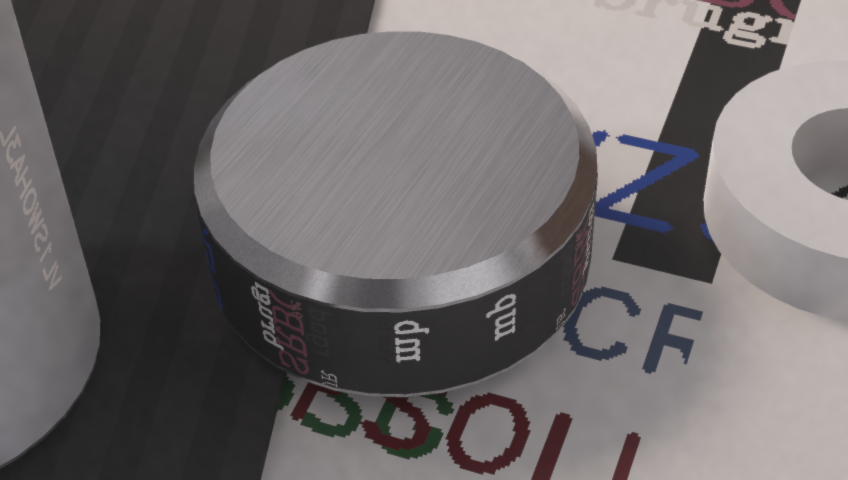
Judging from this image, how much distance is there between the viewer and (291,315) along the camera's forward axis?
282 millimetres

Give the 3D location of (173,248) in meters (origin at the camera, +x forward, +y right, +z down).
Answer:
(0.330, -0.057, 0.002)

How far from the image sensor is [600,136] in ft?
1.168

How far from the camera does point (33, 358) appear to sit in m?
0.274

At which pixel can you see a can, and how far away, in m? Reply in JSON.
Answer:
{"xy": [397, 212], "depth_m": 0.286}

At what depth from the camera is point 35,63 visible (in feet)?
1.242

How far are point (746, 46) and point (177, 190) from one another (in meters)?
0.154

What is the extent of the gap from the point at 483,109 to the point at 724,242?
2.53 inches

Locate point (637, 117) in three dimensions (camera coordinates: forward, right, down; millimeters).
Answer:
(361, 54, -31)

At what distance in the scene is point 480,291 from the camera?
0.904 feet

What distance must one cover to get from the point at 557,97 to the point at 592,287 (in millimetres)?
44

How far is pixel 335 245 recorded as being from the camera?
280 mm

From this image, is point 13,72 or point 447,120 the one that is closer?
point 13,72

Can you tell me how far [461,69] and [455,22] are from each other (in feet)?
0.251

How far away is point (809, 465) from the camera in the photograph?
28.6 cm

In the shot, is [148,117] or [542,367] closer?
[542,367]

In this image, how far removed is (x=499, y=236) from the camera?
28.0 cm

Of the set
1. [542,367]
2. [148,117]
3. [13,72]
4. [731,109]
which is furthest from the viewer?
[148,117]
